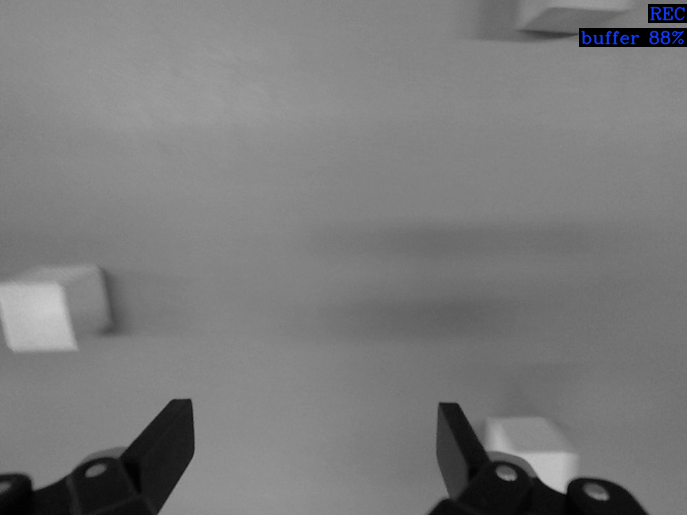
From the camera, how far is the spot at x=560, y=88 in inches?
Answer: 14.9 in
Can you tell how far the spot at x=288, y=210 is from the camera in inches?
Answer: 15.9 in
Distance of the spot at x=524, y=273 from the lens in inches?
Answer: 16.5 in
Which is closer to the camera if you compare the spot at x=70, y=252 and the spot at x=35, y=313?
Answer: the spot at x=35, y=313
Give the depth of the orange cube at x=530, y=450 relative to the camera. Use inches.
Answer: 16.2 in
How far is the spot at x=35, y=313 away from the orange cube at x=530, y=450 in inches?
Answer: 18.9 in
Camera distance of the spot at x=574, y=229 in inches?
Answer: 16.1 in
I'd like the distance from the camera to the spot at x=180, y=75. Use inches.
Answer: 14.7 in
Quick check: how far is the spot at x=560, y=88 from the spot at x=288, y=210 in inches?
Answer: 10.9 in
